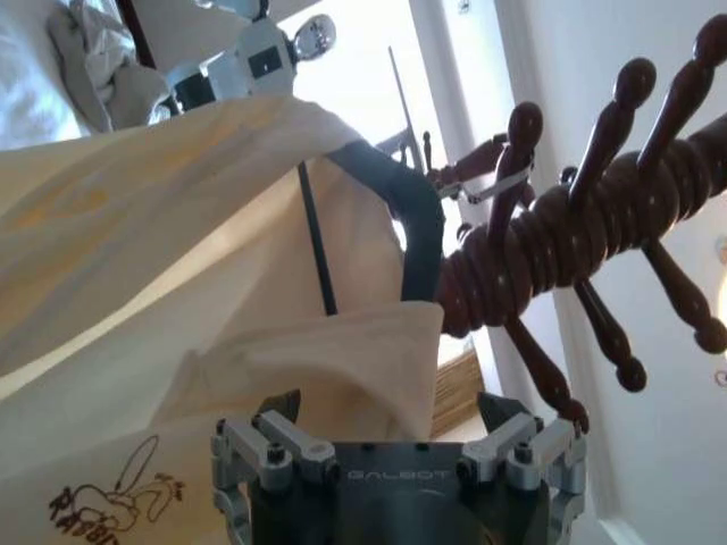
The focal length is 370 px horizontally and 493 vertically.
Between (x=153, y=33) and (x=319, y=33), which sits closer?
(x=319, y=33)

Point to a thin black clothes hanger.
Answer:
(408,225)

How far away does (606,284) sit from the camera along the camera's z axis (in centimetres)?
232.1

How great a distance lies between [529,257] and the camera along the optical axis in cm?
40.4

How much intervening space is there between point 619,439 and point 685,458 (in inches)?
23.54

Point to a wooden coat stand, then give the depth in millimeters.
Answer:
[567,239], 401 millimeters

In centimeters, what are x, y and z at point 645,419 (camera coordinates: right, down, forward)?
(179.3, 66.9, 236.8)

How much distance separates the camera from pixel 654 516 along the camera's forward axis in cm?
258.5

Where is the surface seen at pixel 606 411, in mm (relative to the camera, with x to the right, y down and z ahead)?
(1794, 737, 2767)

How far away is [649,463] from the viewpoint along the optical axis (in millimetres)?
2465

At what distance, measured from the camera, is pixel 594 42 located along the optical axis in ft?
6.11

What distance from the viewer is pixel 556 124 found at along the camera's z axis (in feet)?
7.67

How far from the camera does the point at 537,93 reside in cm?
239.8

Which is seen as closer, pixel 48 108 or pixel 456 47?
pixel 48 108

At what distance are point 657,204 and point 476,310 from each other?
21.5cm

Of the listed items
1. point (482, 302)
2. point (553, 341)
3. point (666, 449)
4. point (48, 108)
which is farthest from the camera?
point (553, 341)

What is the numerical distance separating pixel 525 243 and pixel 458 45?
3.02 metres

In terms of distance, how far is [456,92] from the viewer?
3311 mm

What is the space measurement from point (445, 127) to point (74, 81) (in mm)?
2941
